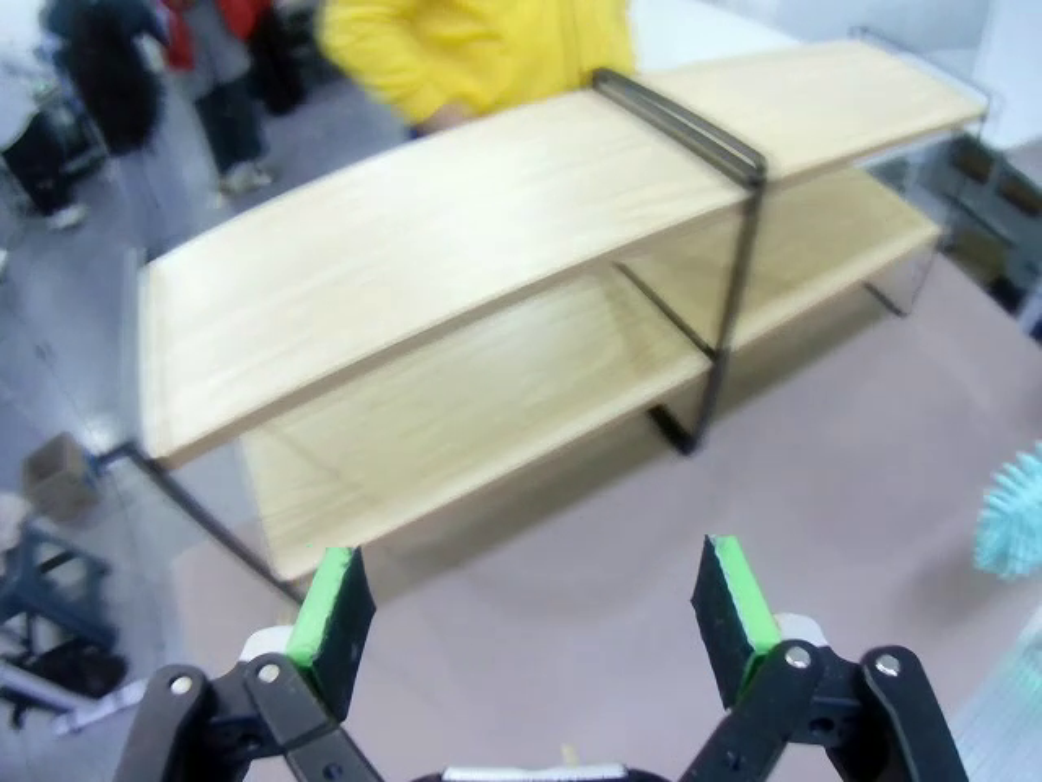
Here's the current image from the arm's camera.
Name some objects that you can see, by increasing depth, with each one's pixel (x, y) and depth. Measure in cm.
1. blue plastic stool: [28, 588]; 111.4 cm
2. cardboard box: [59, 479]; 155.8 cm

